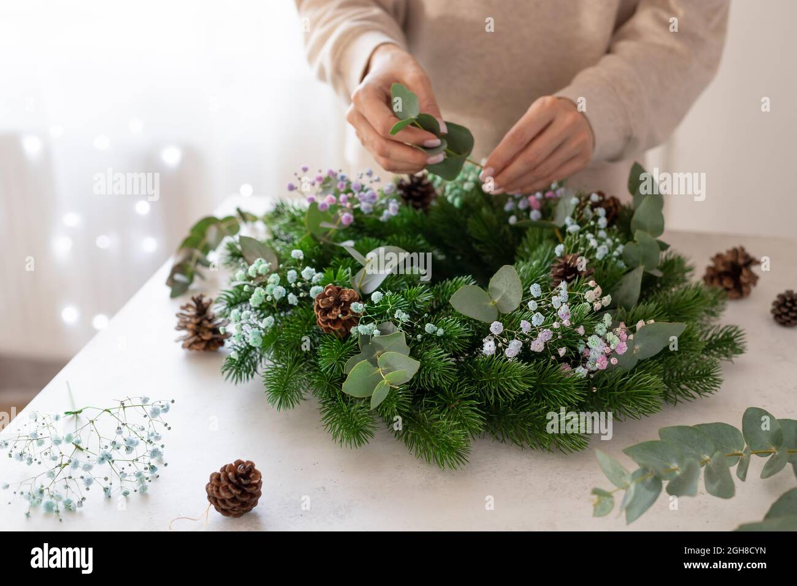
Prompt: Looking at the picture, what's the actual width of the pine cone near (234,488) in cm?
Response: 3.6 cm

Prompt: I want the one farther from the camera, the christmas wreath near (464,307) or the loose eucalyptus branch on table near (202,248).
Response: the loose eucalyptus branch on table

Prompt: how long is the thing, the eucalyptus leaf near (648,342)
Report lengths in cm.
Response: 5.4 cm

